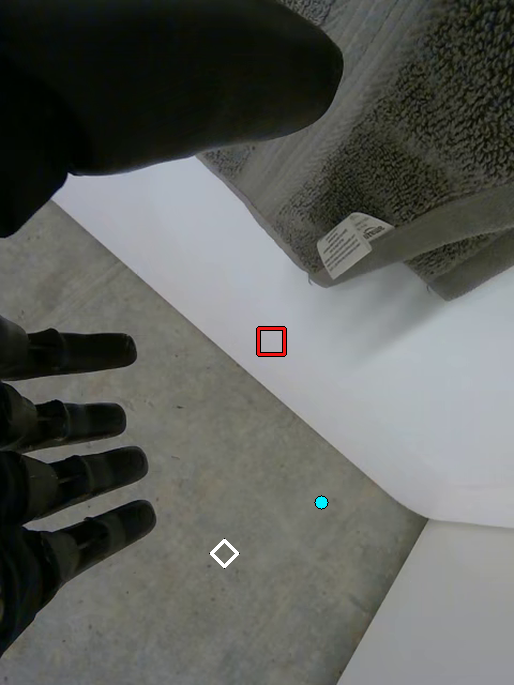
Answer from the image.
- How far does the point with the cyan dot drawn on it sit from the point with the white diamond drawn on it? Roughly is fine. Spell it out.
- Fourteen centimetres.
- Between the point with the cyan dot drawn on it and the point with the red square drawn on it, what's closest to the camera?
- The point with the red square drawn on it.
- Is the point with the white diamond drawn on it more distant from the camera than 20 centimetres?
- Yes.
